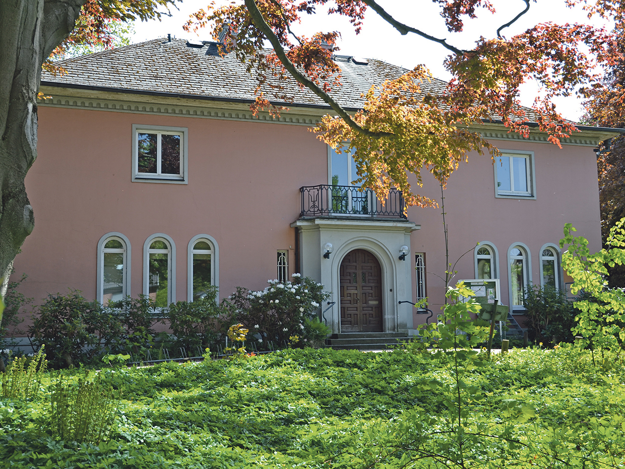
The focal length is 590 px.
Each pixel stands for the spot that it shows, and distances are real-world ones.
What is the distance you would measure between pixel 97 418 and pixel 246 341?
28.3 ft

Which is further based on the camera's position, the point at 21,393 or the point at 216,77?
the point at 216,77

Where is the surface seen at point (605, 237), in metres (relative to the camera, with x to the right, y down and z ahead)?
(11.89, 0.14, 23.58)

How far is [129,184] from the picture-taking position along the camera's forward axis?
48.2ft

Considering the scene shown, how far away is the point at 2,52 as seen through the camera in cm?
423

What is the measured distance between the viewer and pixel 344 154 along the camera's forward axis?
16206 millimetres

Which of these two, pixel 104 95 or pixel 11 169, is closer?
pixel 11 169

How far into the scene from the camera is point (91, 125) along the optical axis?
14588mm

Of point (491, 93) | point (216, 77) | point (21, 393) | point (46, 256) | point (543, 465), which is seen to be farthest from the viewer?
point (216, 77)

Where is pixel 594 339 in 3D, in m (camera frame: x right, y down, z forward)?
(3.81, 1.41, 7.85)

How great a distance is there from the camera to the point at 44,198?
14055mm

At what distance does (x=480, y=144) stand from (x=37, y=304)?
10473 millimetres

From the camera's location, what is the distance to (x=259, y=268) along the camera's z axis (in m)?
15.3

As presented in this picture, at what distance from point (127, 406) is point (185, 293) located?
9088 millimetres

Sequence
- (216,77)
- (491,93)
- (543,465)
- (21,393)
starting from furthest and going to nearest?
(216,77), (491,93), (21,393), (543,465)

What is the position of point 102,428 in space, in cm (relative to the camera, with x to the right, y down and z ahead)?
(-164, 151, 459)

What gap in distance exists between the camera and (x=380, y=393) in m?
7.32

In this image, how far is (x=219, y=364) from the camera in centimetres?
877

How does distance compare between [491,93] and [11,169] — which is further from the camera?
[491,93]

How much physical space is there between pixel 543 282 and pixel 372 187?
9.75 meters

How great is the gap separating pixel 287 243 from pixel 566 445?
1182cm

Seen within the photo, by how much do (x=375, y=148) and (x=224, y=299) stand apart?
19.4 ft

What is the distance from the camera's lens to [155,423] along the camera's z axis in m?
5.30
